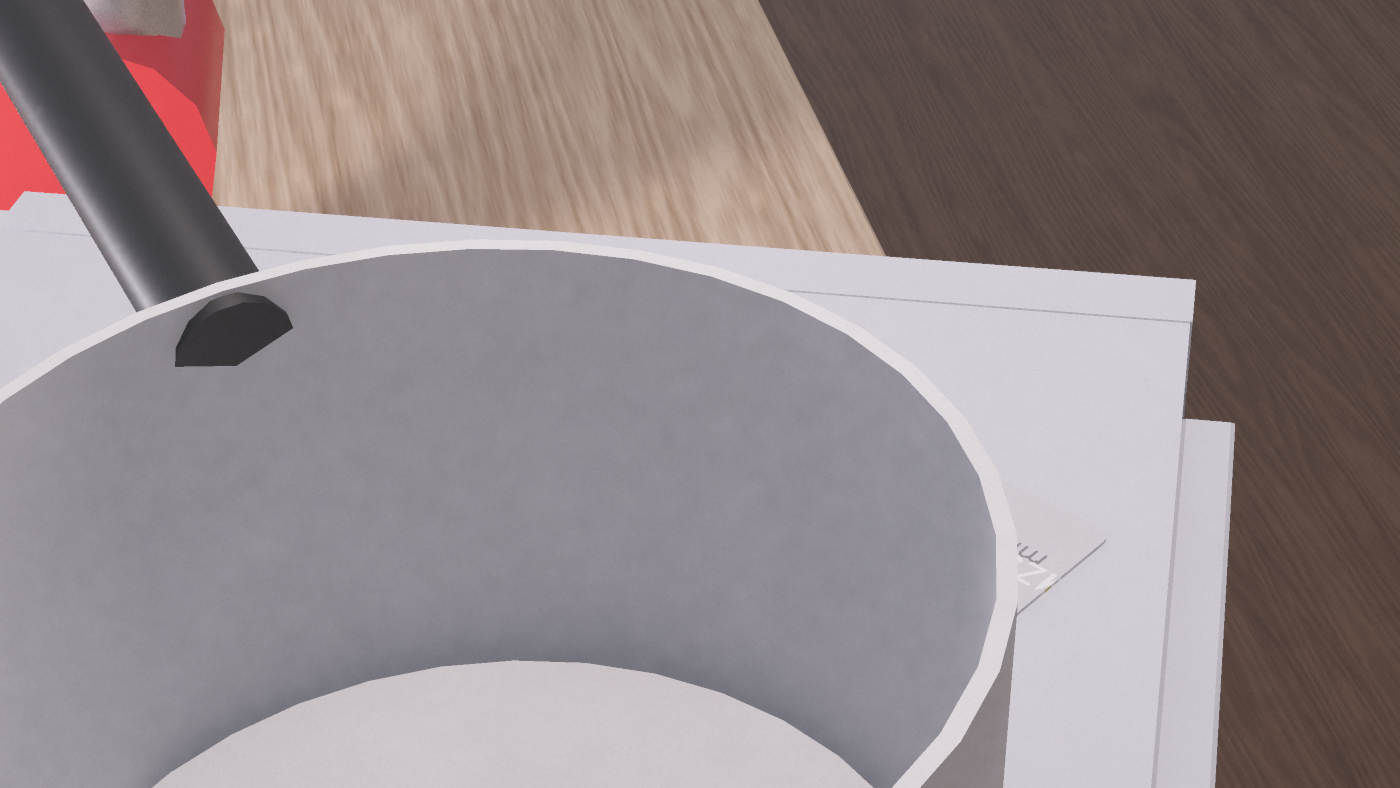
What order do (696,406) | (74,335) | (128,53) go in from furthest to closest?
(128,53)
(74,335)
(696,406)

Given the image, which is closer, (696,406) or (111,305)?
(696,406)

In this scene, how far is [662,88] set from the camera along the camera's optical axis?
138.6cm

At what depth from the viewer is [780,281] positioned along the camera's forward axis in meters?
0.597

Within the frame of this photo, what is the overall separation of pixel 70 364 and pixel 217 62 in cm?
71.7

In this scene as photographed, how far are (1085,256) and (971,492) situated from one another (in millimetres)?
2069

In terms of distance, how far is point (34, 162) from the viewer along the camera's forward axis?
1.047m

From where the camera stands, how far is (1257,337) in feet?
7.547

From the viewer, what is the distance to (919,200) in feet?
8.255

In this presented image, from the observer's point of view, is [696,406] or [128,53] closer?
[696,406]

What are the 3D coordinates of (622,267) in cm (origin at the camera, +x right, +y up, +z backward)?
(-1.3, 2.1, -43.2)

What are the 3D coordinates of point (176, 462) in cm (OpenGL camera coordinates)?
(-9.0, -1.2, -43.8)

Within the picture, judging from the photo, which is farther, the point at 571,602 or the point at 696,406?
the point at 571,602

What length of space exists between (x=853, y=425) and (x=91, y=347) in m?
0.125

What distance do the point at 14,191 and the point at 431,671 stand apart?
2.065ft

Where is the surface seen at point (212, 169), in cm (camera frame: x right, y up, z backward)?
(-20.2, 9.3, -105.9)

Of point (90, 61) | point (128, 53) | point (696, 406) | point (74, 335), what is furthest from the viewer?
point (128, 53)

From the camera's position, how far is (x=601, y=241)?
0.615 m

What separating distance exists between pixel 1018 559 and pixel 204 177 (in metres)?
0.625

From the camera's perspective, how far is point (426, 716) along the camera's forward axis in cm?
47.4

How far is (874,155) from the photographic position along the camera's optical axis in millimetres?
2591

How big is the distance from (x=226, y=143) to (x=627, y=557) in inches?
36.74

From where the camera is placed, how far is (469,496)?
46.4 cm
